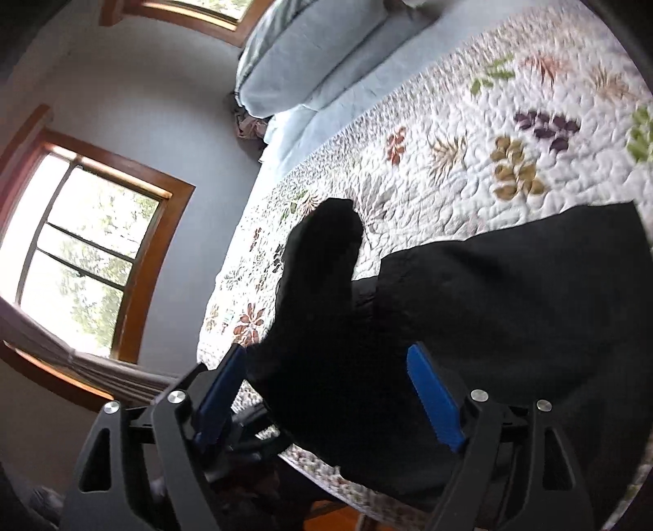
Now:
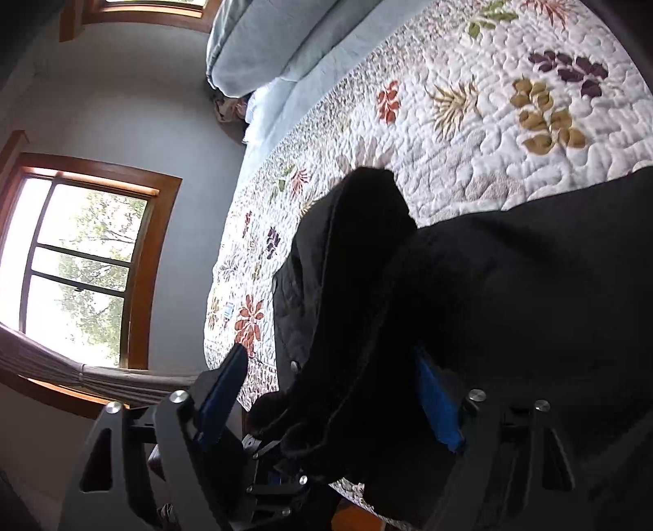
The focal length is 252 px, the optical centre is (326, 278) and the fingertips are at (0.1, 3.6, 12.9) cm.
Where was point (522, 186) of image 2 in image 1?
[488, 225]
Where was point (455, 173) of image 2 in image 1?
[439, 213]
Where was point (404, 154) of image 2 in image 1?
[402, 194]
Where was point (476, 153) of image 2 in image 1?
[457, 198]
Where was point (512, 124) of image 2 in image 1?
[488, 175]
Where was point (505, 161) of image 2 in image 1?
[478, 205]
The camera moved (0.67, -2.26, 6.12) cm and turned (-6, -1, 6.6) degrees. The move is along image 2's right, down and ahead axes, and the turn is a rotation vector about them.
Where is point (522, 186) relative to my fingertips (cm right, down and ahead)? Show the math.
In image 1: (488, 225)
Lens distortion: too large to triangulate
Depth by eye ≈ 14.3 cm
Right of the camera ≈ 15.5 cm
Down from the camera ≈ -7.2 cm
From the fingertips = (right, down, depth) - fingertips = (15.5, -7.2, 14.3) - (0.1, 3.6, 12.9) = (15.4, -10.8, 1.4) cm
If I closed now, would that point be between the fingertips? no
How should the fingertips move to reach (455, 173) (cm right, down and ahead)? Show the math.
In image 1: (439, 213)
Lens distortion: too large to triangulate
Depth by eye ≈ 20.5 cm
Right of the camera ≈ 12.5 cm
Down from the camera ≈ -10.1 cm
From the fingertips = (right, down, depth) - fingertips = (12.5, -10.1, 20.5) - (0.1, 3.6, 12.9) = (12.4, -13.7, 7.6) cm
If I closed now, would that point be between the fingertips? no
